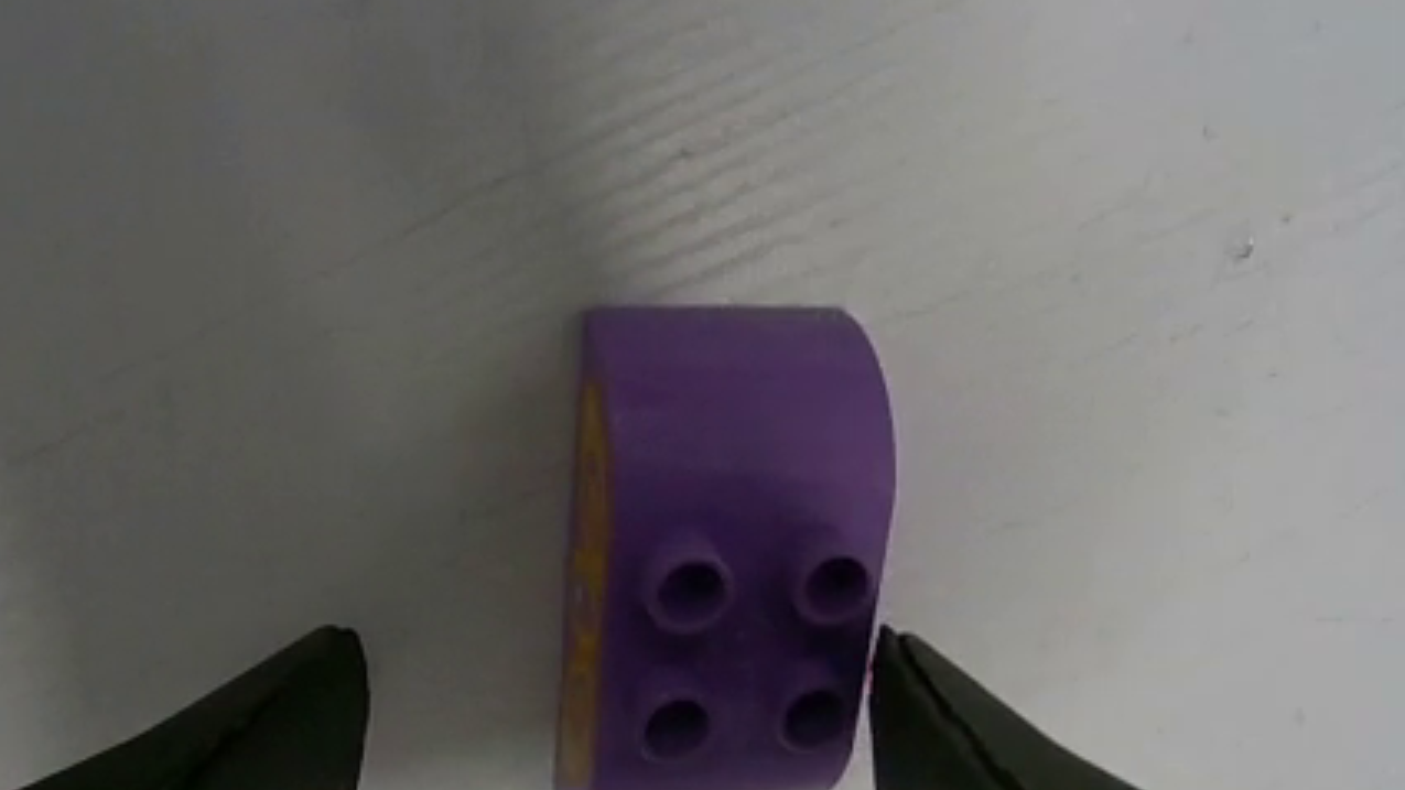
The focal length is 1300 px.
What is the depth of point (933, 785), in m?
0.12
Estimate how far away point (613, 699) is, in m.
0.14
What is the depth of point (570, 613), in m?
0.15
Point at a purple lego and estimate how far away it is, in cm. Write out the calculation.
Pixel: (738, 437)
Edges: (571, 555), (881, 572)
Size in the image = √((881 - 571)² + (572 - 555)²) = 310 px
True size ≈ 3.3 cm
Distance = focal length · true size / size in the image = 1300 · 3.3 / 310 = 13.8 cm
